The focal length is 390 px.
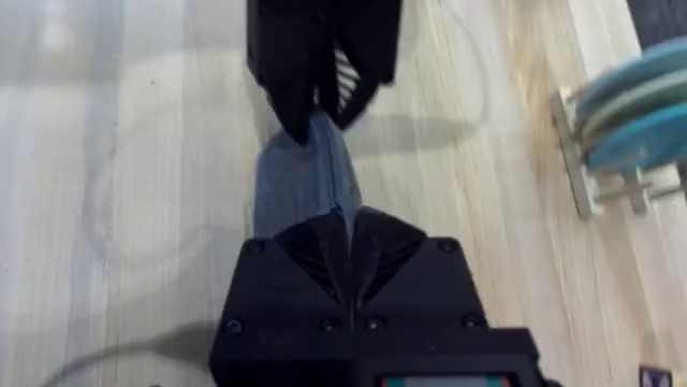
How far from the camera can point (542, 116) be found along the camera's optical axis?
396mm

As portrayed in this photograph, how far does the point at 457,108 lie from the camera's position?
0.375m

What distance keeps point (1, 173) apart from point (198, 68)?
155mm

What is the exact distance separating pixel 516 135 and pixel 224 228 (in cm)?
28.3

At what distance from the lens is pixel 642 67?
311 mm

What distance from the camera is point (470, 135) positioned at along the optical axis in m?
0.370

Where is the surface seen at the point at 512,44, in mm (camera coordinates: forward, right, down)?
(411, 172, -150)

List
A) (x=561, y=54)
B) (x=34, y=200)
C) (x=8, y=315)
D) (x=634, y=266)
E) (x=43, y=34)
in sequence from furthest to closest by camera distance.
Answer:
(x=561, y=54), (x=634, y=266), (x=43, y=34), (x=34, y=200), (x=8, y=315)

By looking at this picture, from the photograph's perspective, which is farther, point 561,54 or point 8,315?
point 561,54

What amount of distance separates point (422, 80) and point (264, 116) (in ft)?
0.504

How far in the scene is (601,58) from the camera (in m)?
0.437

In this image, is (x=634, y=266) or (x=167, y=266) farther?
(x=634, y=266)

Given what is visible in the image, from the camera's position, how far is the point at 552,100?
0.399 metres

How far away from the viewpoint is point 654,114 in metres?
0.305

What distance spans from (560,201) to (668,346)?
163 millimetres

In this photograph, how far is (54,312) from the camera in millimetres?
258

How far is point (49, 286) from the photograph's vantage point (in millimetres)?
261

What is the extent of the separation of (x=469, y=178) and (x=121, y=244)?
0.940 feet

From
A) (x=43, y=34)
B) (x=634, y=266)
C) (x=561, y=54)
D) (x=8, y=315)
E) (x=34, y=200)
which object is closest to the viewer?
(x=8, y=315)

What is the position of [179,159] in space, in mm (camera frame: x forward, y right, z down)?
(302, -129, -22)

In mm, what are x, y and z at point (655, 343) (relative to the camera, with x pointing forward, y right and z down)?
(360, 282, 143)

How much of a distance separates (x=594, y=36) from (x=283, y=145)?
0.390 m
